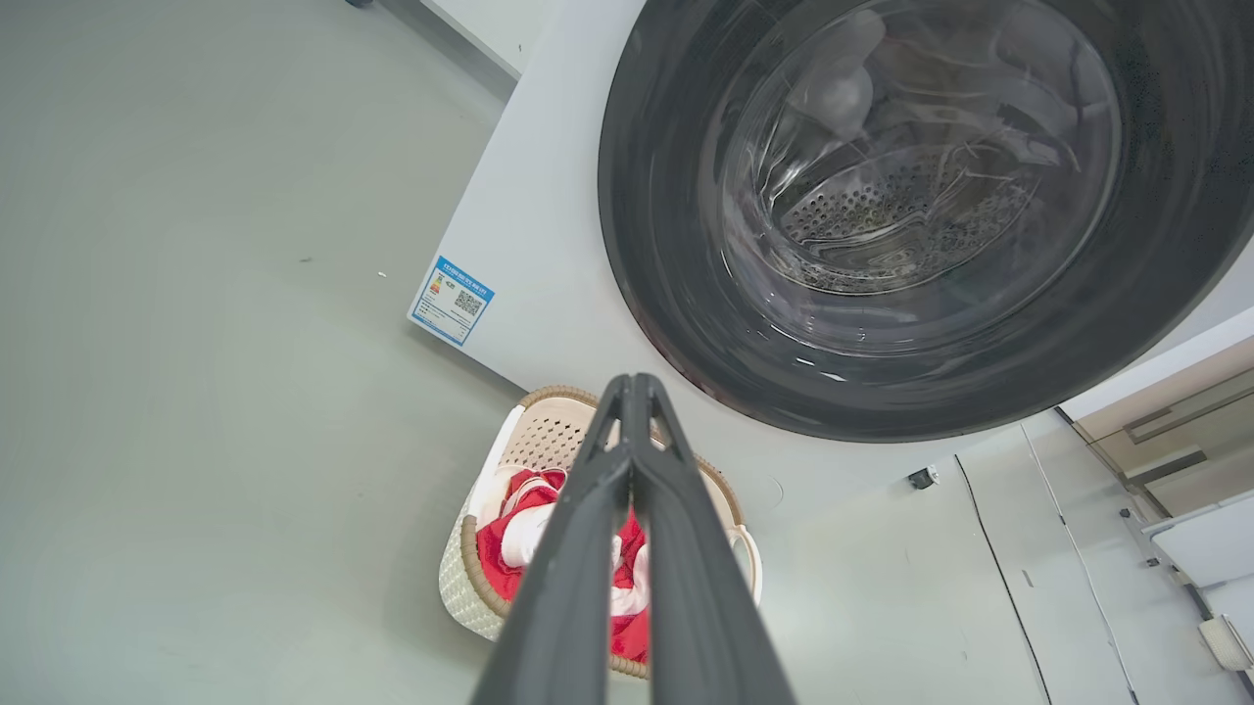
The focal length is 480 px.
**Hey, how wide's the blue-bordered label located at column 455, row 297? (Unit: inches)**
roughly 2.9 inches

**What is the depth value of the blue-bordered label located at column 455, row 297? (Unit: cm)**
Somewhere near 56.3 centimeters.

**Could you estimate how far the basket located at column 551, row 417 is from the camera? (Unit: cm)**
The camera is 51.9 centimeters from the basket located at column 551, row 417.

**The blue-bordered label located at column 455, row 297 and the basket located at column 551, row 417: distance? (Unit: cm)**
Approximately 18.8 centimeters.

